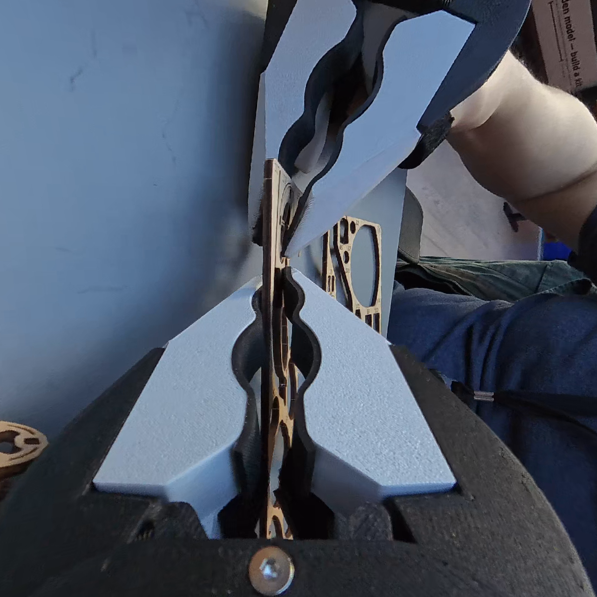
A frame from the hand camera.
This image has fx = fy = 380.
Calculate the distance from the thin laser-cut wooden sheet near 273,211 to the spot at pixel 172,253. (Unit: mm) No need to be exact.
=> 43
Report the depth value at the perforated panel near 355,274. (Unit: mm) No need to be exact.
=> 245
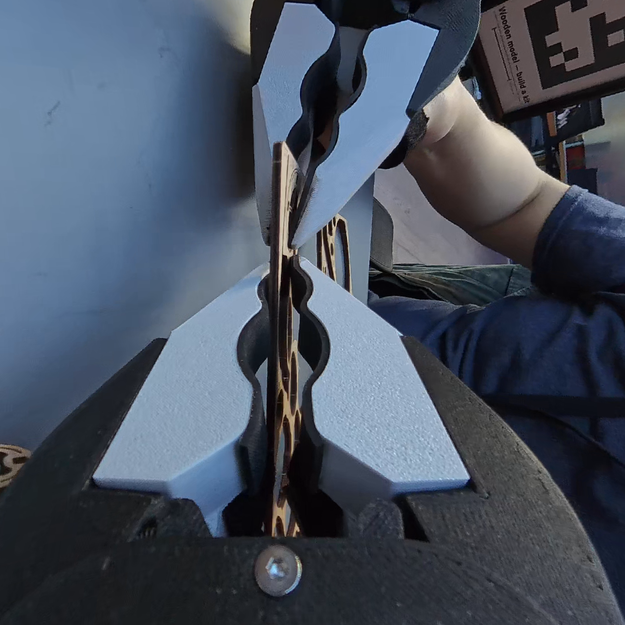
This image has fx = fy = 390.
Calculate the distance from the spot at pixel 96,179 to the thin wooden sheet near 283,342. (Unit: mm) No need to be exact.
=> 86
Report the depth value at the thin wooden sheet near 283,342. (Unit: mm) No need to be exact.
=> 125
